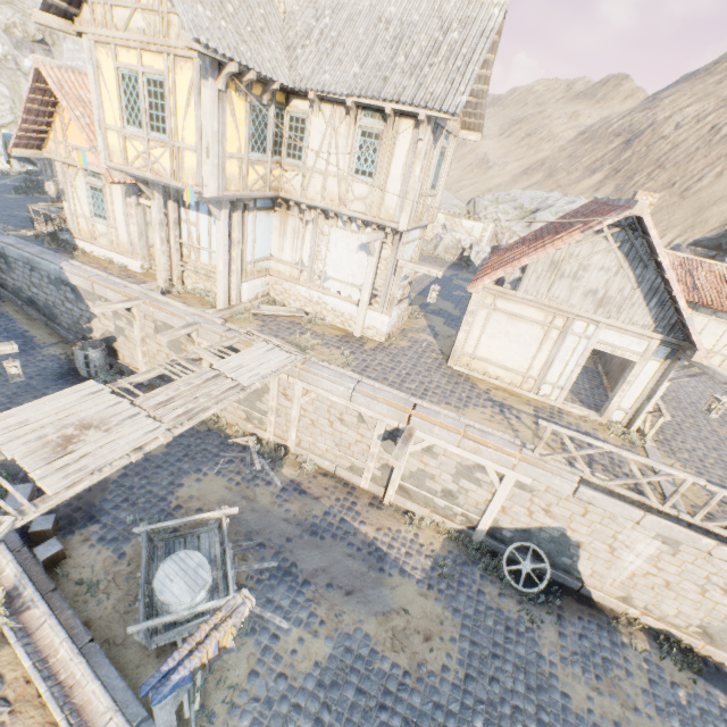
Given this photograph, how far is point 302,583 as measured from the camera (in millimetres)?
8711

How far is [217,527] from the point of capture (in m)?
8.30

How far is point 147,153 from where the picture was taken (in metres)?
9.92

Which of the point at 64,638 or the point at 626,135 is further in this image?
the point at 626,135

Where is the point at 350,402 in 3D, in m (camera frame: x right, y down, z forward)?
(-0.37, 1.12, 10.38)

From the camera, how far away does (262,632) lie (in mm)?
7703

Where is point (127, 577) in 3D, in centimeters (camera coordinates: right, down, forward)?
(-525, 477, 809)

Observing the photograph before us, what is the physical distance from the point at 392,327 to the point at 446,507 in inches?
259

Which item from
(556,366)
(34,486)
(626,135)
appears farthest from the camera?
(626,135)

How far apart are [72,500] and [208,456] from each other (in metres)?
3.41

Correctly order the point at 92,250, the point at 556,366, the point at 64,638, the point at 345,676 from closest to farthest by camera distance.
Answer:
1. the point at 64,638
2. the point at 345,676
3. the point at 556,366
4. the point at 92,250

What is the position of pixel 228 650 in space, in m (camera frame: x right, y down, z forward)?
(-1.94, 4.13, 5.23)

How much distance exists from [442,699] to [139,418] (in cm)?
836

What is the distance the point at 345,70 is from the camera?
10.2 meters

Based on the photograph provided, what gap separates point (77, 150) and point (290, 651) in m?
13.7

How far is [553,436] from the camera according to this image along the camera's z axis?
10250 mm

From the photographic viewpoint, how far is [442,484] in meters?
10.4

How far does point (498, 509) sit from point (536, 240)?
8.69 meters

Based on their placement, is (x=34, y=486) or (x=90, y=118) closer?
(x=34, y=486)

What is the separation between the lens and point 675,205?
144ft

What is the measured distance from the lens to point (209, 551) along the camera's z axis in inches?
316

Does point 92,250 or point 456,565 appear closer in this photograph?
point 456,565

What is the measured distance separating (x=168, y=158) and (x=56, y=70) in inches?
244
